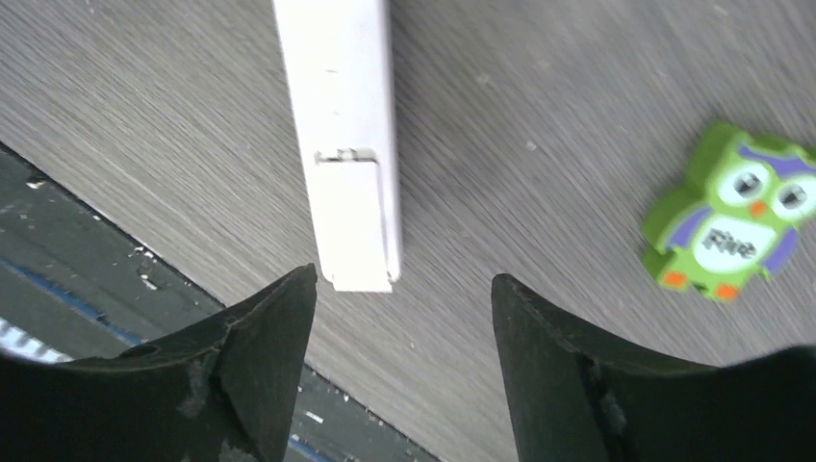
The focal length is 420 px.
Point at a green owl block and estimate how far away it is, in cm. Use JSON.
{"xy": [728, 225], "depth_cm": 16.7}
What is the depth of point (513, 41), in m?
0.155
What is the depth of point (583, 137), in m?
0.171
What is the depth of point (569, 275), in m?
0.204
